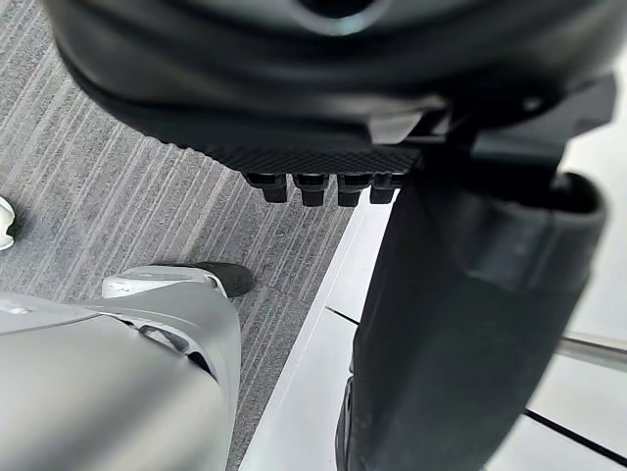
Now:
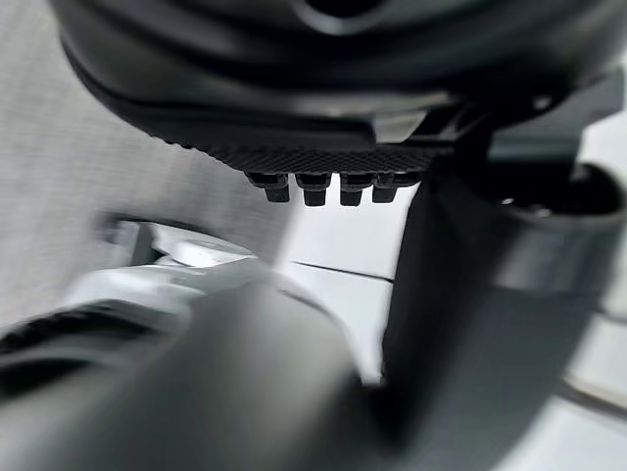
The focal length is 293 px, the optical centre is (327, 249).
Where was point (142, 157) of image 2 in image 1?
[209, 193]
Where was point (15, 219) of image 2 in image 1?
[92, 236]
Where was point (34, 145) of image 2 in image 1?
[121, 174]
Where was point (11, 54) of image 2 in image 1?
hidden
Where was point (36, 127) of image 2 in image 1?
[125, 159]
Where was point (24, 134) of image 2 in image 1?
[113, 164]
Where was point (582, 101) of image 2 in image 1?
on the gripper
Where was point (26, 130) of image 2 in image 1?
[117, 160]
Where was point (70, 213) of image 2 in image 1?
[139, 236]
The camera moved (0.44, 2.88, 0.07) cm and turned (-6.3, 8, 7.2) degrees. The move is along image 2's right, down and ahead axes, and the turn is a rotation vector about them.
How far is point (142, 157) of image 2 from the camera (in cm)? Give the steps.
In image 1: (209, 193)
Lens distortion: small
Corrected for the turn = (209, 193) rotated by (6.3, -8, -7.2) degrees = (145, 173)
Shift in y = 173 - 157 = 16 px
Pixels from centre = 173 - 249 = -76 px
Depth = (focal length · move down - pixels from centre · move ahead) / shift = (293 · 2.88 - (-76) · 0.07) / 16 = (843.84 - (-5.32)) / 16 = 849.16 / 16 = 53.1 cm
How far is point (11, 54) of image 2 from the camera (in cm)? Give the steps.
In image 1: hidden, so can't triangulate
Depth by eye ≈ 46.4 cm
